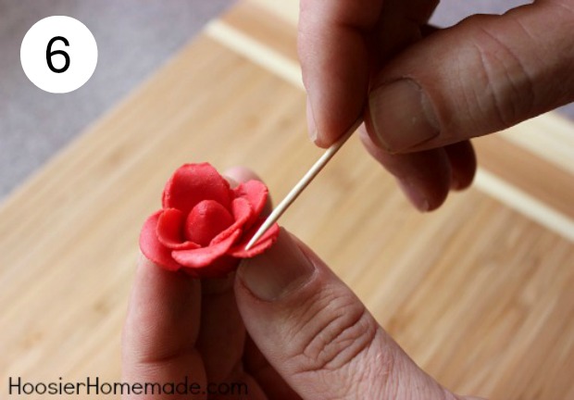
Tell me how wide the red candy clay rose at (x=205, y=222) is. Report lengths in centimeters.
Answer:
2.9 cm
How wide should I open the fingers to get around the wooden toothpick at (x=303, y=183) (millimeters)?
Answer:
2 mm
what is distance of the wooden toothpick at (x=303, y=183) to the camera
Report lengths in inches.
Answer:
9.1 in
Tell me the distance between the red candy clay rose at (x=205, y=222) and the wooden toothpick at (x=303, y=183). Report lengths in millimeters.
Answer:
24 mm
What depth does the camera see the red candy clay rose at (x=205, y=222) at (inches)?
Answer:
8.9 in
